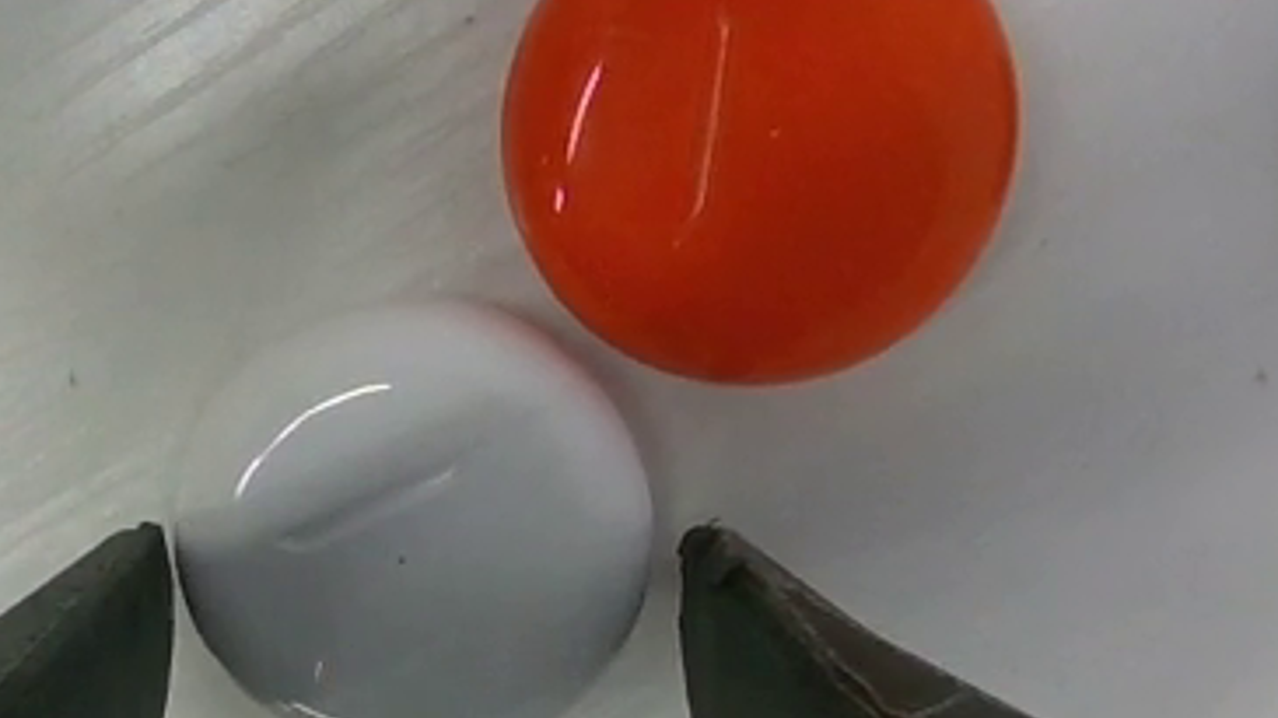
> Suppose a straight sweep across the picture passes the white disc near column 414, row 506 and then the red disc near column 758, row 127. Does it end on the left or right side?
right
> If a sheet were pulled sideways across the picture so it covered the white disc near column 414, row 506 before the red disc near column 758, row 127, which side would it come from, left or right?
left
